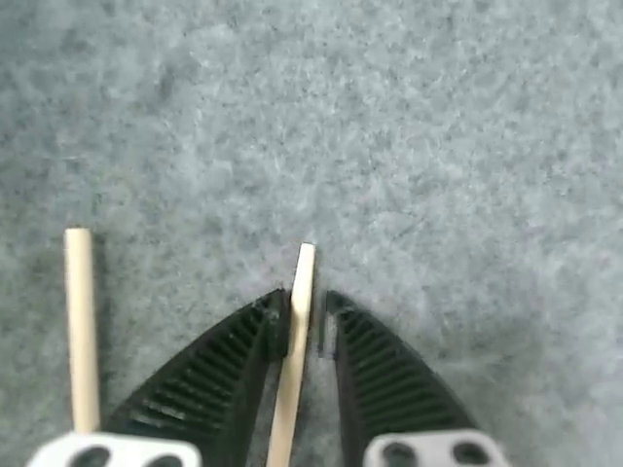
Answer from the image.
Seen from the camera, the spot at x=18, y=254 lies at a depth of 114mm.
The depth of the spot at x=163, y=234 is 123mm.
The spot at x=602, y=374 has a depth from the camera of 129mm.
